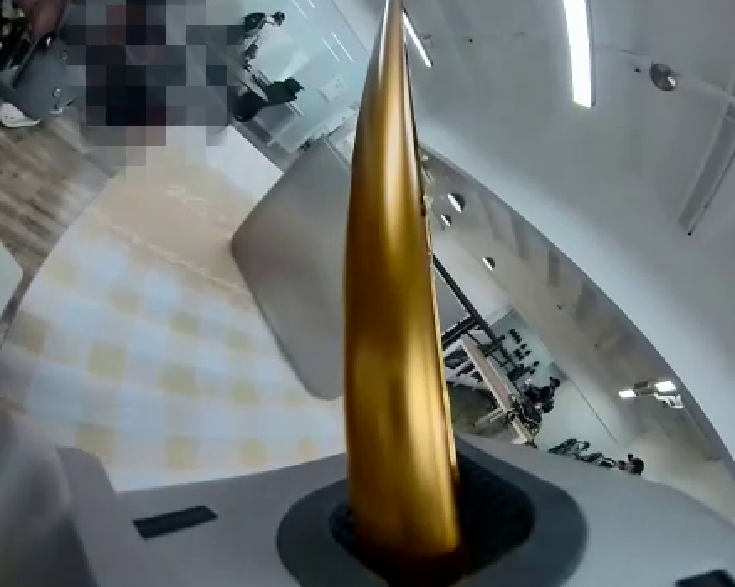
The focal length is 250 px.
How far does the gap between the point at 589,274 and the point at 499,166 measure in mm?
2272

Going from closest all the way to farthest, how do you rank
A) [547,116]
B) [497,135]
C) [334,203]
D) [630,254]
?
[334,203], [630,254], [547,116], [497,135]

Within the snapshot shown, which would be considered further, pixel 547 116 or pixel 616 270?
pixel 547 116

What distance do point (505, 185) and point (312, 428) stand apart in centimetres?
401.0

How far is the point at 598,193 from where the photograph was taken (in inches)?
89.57

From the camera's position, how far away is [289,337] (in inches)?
16.44

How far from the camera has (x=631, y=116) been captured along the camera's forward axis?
155.6 cm

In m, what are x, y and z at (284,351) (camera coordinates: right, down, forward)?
(-0.142, 0.096, 0.431)

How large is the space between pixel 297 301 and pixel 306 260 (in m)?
0.064

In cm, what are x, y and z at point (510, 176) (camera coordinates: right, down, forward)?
(207.2, -182.2, 322.7)

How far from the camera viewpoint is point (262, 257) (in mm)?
434

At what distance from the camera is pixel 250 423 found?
295 millimetres

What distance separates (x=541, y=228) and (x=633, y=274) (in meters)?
1.278

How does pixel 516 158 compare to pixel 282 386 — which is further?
pixel 516 158

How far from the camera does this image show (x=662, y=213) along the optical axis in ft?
5.437

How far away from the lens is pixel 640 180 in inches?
74.21

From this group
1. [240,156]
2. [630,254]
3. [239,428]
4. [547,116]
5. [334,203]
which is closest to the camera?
[239,428]

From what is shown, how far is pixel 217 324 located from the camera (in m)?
0.357

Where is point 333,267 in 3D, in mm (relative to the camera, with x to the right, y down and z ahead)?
(-51, -38, 378)

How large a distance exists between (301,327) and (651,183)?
3.994 meters

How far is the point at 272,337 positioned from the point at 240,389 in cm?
12.4

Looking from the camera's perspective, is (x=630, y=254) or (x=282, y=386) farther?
(x=630, y=254)

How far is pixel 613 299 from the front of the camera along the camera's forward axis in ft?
6.228
